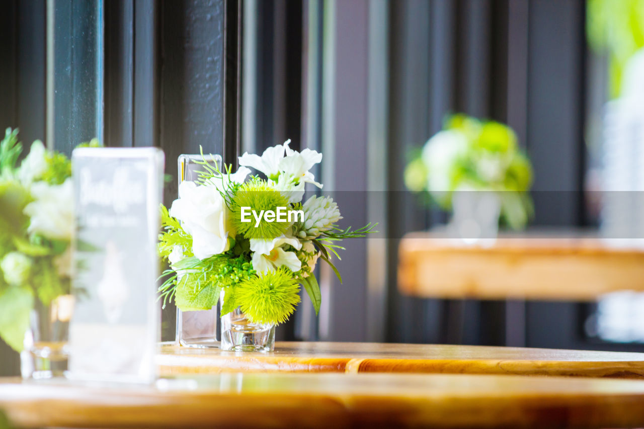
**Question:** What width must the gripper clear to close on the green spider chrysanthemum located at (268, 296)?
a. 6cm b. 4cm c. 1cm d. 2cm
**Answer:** a

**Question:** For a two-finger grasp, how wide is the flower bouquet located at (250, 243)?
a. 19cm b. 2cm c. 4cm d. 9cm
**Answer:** a

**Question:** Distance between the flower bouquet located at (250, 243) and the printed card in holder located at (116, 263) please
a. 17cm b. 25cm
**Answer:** b

